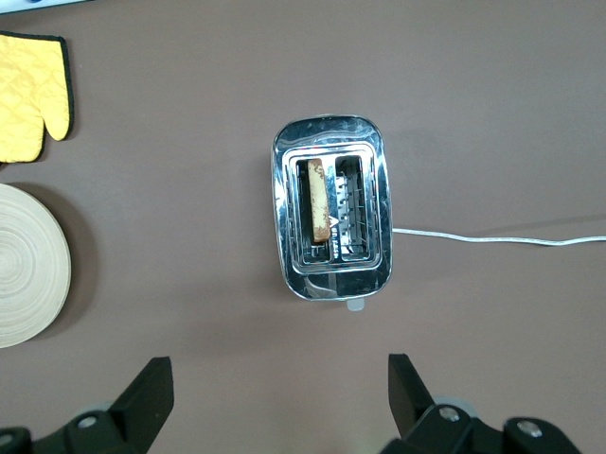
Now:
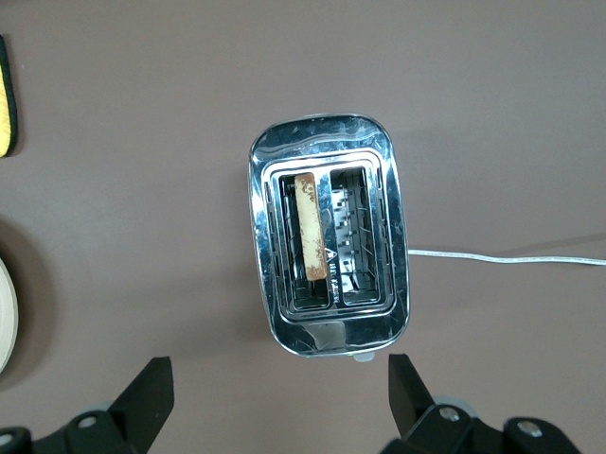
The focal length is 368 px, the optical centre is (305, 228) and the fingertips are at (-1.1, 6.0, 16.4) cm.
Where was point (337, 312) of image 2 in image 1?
[336, 266]
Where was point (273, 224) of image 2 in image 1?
[289, 197]
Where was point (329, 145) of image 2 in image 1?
[334, 139]
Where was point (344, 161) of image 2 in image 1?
[345, 150]
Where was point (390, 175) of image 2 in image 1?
[380, 162]
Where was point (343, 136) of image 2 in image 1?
[345, 133]
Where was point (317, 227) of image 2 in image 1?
[325, 197]
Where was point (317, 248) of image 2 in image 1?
[324, 212]
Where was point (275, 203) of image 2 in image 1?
[291, 182]
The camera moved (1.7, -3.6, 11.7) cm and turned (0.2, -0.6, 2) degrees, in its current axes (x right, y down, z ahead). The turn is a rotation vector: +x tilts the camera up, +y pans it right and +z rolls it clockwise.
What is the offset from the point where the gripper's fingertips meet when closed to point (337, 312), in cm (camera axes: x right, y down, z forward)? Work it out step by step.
Same point in image 1: (336, 266)
Lens distortion: small
With the camera's turn undone = (336, 266) rotated by (-0.2, 0.6, -2) degrees = (341, 266)
Shift in y = 266 - 312 = -46 px
Pixels from centre = 266 - 228 = 38 px
Depth = (focal length * move down - pixels from centre * move ahead) / shift = (368 * (-3.6) - 38 * 11.7) / (-46) = (-1324.8 - 444.6) / (-46) = -1769.4 / (-46) = 38.5 cm
Right of the camera = (x - centre x) * depth / focal length = (337 - 305) * 38.5 / 368 = 3.3 cm
Down from the camera = (y - centre y) * depth / focal length = (312 - 228) * 38.5 / 368 = 8.8 cm
Offset = (right, down, depth) - fingertips = (3.3, 8.8, 38.5) - (-1.1, 6.0, 16.4) = (4.4, 2.8, 22.1) cm
Is that point where the fingertips would close? no
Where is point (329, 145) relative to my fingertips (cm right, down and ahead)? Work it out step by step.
Same point in image 1: (334, 139)
Lens distortion: small
With the camera's turn undone = (334, 139) rotated by (-0.2, 0.6, -2) degrees = (335, 139)
Shift in x = 335 - 329 = 6 px, too small to triangulate
Depth: about 36.2 cm
Right of the camera = (x - centre x) * depth / focal length = (329 - 305) * 36.2 / 368 = 2.4 cm
Down from the camera = (y - centre y) * depth / focal length = (145 - 228) * 36.2 / 368 = -8.2 cm
Offset = (right, down, depth) - fingertips = (2.4, -8.2, 36.2) - (-1.1, 6.0, 16.4) = (3.5, -14.2, 19.8) cm
Is that point where the fingertips would close? no
